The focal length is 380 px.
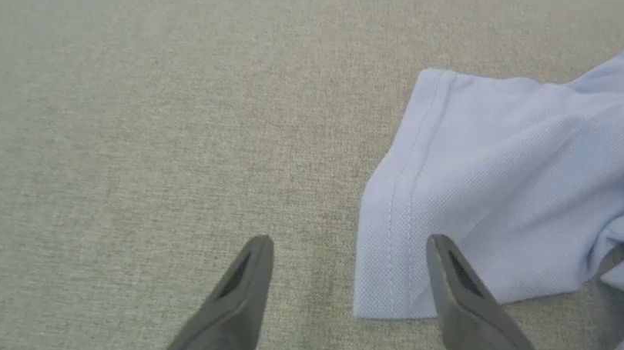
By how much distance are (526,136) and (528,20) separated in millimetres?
185

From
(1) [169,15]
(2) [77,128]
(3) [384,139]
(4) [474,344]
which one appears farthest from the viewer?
(1) [169,15]

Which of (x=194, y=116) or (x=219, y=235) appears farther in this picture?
(x=194, y=116)

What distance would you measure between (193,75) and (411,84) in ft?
0.398

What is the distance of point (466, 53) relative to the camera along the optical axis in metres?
0.231

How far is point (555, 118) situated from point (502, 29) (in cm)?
15.2

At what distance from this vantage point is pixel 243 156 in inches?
7.19

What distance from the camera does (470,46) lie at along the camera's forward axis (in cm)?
23.8

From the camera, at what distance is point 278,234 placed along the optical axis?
6.12 inches

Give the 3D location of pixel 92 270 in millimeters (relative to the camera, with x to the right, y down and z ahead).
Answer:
(-85, 37, 154)

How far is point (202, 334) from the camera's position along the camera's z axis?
0.237ft

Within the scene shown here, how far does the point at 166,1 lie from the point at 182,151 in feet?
0.549

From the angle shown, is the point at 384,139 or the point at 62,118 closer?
the point at 384,139

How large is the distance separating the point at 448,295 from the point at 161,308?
0.109 m

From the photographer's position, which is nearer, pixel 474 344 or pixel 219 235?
pixel 474 344

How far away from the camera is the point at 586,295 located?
0.129 m

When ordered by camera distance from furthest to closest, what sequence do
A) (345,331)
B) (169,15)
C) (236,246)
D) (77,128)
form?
(169,15) > (77,128) > (236,246) > (345,331)

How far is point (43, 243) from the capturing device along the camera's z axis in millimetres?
164

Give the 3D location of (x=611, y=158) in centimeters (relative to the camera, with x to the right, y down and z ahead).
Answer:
(10.6, -0.7, 12.2)

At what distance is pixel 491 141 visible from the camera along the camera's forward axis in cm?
14.9

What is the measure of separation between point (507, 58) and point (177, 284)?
8.63 inches

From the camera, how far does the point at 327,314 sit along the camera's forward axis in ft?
0.441

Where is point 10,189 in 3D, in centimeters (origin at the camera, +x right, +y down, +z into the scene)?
(-13.4, 0.7, 18.4)
